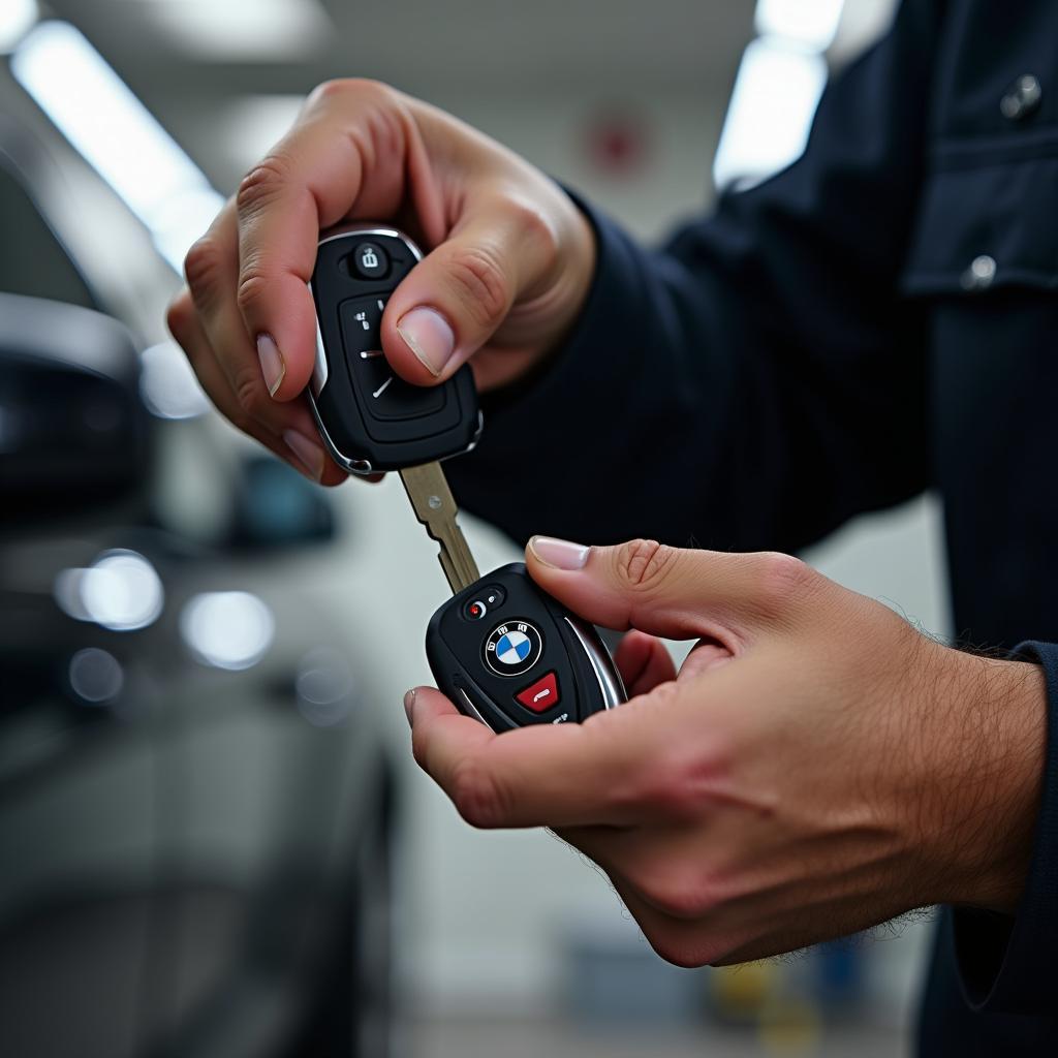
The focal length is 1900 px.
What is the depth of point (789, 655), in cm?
44.7
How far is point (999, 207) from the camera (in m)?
0.619
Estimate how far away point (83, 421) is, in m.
0.638
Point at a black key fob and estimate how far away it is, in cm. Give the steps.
Pixel: (364, 372)
Opposite edges: (339, 228), (406, 466)
Size in pixels = √((406 − 339)² + (466 − 228)²) = 247 px
True size ≈ 6.8 cm
Distance from the camera = focal length × true size ÷ size in pixels = 1900 × 6.8 ÷ 247 = 52.3 cm
